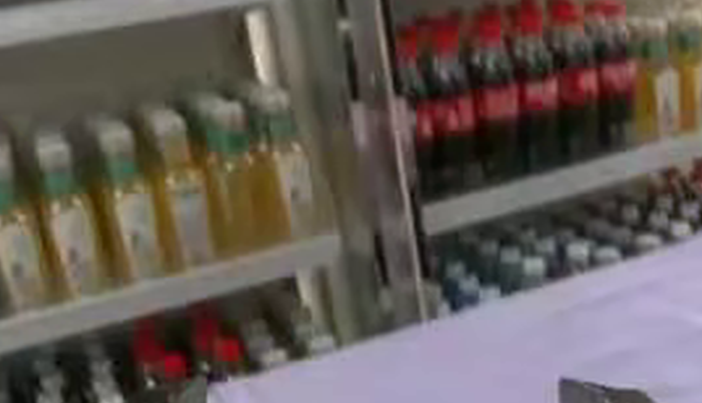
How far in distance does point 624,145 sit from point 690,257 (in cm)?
69.8

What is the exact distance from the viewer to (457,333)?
24.76 inches

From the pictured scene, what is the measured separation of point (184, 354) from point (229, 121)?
326 millimetres

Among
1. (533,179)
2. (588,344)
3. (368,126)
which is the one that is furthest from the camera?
(533,179)

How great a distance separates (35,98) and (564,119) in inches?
31.69

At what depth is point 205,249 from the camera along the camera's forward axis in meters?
1.125

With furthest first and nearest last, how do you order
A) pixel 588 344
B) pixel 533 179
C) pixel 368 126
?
1. pixel 533 179
2. pixel 368 126
3. pixel 588 344

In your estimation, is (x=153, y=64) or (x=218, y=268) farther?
(x=153, y=64)

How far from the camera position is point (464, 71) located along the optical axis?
1.245m

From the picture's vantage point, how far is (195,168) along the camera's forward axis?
1126 mm

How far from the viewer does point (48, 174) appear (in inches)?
41.17

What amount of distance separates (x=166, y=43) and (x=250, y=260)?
0.431 m

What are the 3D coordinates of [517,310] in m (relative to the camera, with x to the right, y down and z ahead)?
(0.124, 0.081, 0.653)

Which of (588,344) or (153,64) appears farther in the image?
(153,64)

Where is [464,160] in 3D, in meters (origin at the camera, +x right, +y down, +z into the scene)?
(0.164, -0.059, 1.259)

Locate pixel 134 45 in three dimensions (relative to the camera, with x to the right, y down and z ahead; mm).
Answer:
(-339, -244, 1342)

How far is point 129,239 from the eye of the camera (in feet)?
3.558

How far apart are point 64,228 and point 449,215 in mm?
521

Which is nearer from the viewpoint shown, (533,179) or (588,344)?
(588,344)

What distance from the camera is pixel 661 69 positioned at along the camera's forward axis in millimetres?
1350

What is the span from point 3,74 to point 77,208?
1.143 ft

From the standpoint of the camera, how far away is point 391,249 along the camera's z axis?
1.100 m

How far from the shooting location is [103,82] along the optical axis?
1.335m
